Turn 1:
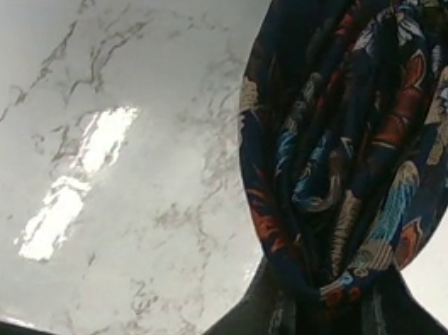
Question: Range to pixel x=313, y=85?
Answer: I'd say 0.148 m.

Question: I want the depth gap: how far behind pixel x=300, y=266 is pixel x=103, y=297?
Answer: It's 0.089 m deeper.

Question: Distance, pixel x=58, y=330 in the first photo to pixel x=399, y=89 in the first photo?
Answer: The distance is about 0.129 m.

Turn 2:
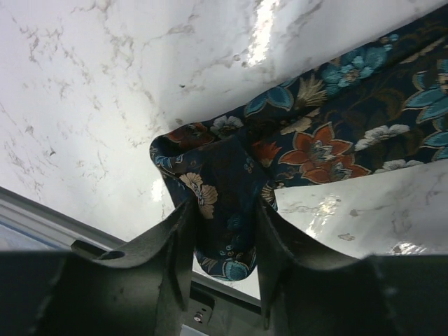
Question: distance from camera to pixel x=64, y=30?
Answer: Estimated at 0.175 m.

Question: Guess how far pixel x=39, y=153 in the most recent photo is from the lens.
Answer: That's 0.269 m.

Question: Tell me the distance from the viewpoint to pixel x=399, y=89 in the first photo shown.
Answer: That's 0.141 m.

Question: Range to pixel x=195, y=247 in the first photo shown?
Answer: Somewhere near 0.211 m.

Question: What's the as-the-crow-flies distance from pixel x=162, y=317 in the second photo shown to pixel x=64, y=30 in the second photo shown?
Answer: Best guess: 0.187 m.

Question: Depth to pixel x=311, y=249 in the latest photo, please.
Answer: Maybe 0.079 m.

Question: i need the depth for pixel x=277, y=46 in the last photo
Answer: Close to 0.139 m.

